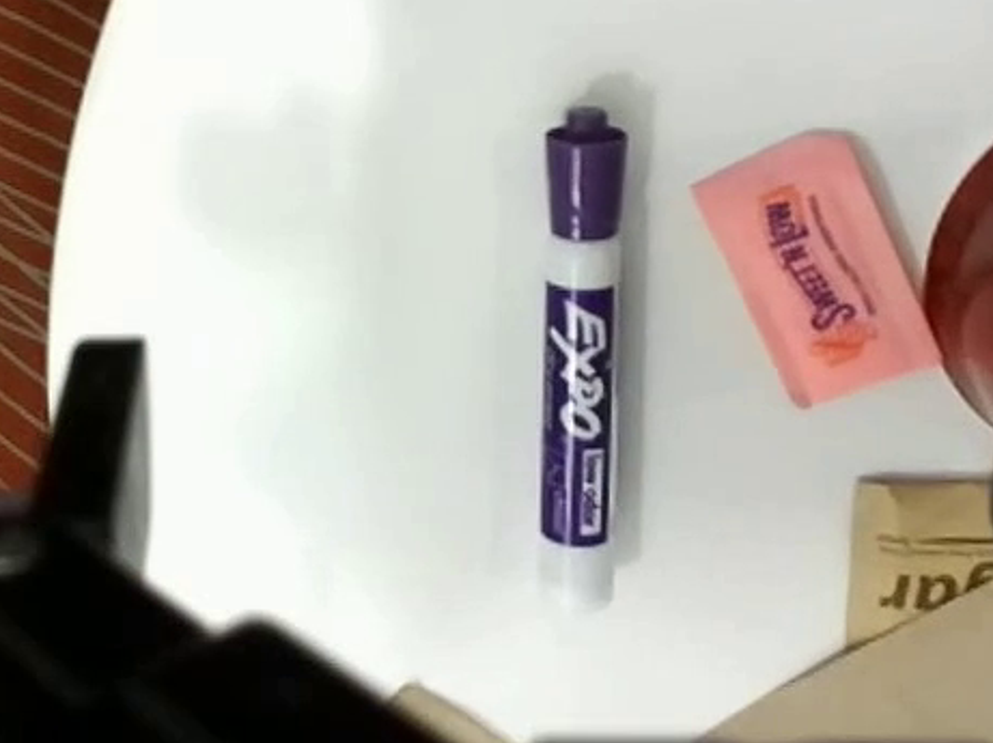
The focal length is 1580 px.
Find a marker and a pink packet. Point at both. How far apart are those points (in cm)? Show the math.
Marker: at (580, 141), depth ≈ 34.6 cm
Pink packet: at (791, 209), depth ≈ 35.6 cm
Difference across the image ≈ 5.2 cm
Depth difference = 35.6 - 34.6 = 1.0 cm
Total distance = sqrt(difference across the image^2 + depth difference^2) = sqrt(5.2^2 + 1.0^2) = 5.3 cm
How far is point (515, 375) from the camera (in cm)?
38.0
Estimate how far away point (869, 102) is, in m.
0.350
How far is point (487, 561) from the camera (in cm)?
39.6
